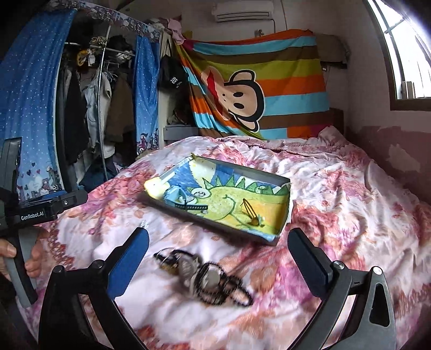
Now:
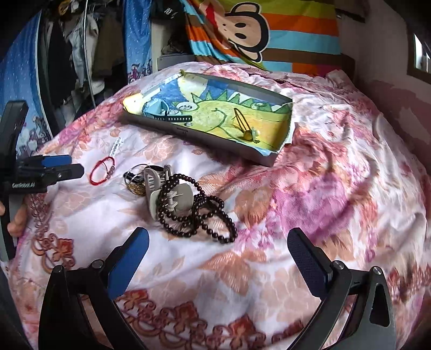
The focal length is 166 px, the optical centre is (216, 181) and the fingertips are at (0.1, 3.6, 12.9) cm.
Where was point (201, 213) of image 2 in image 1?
[227, 289]
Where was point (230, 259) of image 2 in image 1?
[249, 317]
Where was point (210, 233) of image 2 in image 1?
[235, 302]
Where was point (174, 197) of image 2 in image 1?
[206, 279]
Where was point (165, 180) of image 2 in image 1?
[196, 265]
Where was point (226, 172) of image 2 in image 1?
[239, 254]
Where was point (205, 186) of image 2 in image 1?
[224, 267]
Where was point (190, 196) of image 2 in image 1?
[217, 277]
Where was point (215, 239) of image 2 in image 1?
[238, 305]
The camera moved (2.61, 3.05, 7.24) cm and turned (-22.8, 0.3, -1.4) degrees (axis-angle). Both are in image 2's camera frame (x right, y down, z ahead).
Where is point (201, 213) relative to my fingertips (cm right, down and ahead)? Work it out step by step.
In image 1: (227, 289)
Lens distortion: significant, but it mostly cancels in the depth
Without the rotation = (227, 289) rotated by (22.8, -0.3, 1.4) degrees = (223, 211)
Parallax in x = 223 - 201 = 22 px
Pixels from centre = 223 - 216 = 7 px
Depth = (focal length × move right - pixels from centre × move ahead) / parallax = (166 × 2.61 - 7 × 7.24) / 22 = (433.26 - 50.68) / 22 = 382.58 / 22 = 17.4 cm
Right of the camera = (x - centre x) × depth / focal length = (201 - 216) × 17.4 / 166 = -1.6 cm
Down from the camera = (y - centre y) × depth / focal length = (213 - 181) × 17.4 / 166 = 3.4 cm
Offset = (right, down, depth) - fingertips = (-1.6, 3.4, 17.4) - (0.1, 3.6, 12.9) = (-1.7, -0.2, 4.5) cm
Would closing now pinch that exact spot? no
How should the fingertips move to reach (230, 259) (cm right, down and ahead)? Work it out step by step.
In image 1: (249, 317)
Lens distortion: too large to triangulate
Depth by eye ≈ 15.1 cm
Right of the camera ≈ 1.3 cm
Down from the camera ≈ 7.7 cm
Offset = (right, down, depth) - fingertips = (1.3, 7.7, 15.1) - (0.1, 3.6, 12.9) = (1.2, 4.1, 2.2) cm
Would closing now pinch that exact spot? no
